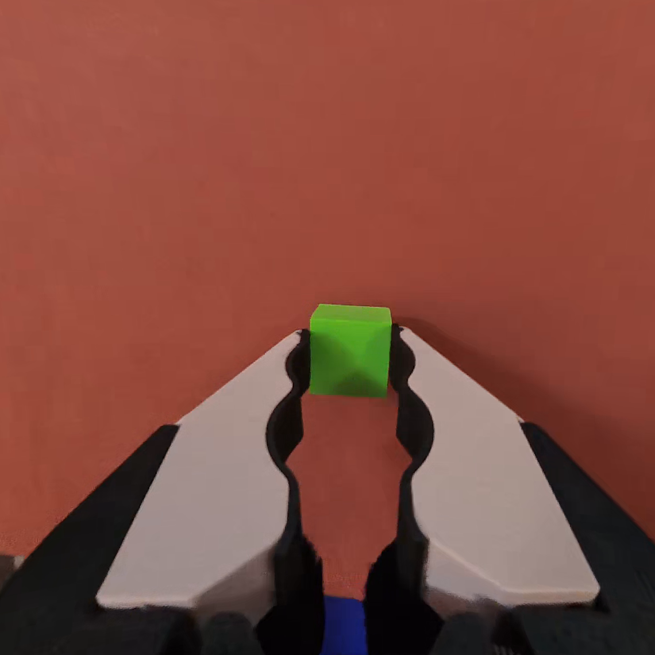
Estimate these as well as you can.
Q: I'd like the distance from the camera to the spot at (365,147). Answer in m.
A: Depth: 0.174 m.
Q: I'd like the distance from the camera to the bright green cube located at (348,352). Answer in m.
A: Depth: 0.144 m.
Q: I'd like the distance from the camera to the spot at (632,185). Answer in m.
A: Depth: 0.159 m.
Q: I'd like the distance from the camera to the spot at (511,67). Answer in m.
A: Depth: 0.160 m.
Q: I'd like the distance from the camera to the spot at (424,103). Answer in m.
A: Depth: 0.167 m.
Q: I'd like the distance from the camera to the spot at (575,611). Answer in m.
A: Depth: 0.056 m.
